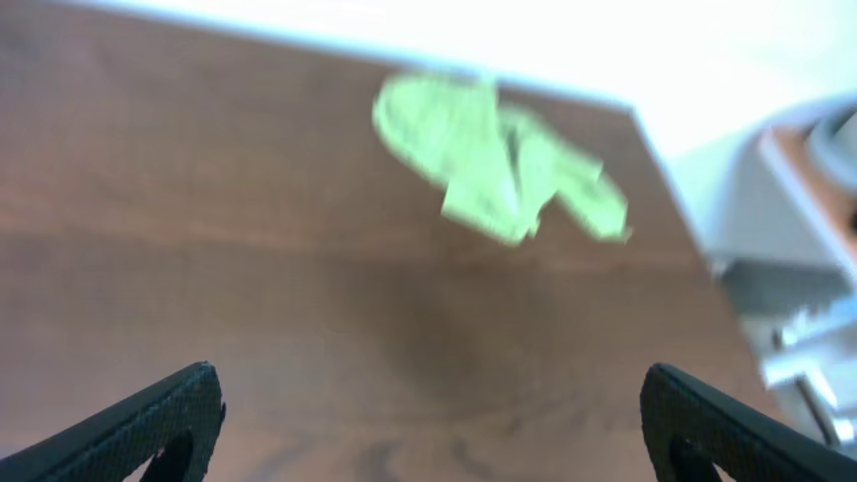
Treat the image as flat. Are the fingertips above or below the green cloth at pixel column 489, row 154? Below
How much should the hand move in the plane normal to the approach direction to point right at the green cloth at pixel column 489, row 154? Right 2.9in, then down 2.0in
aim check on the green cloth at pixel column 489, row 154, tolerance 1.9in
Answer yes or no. No
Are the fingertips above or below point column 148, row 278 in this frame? Below
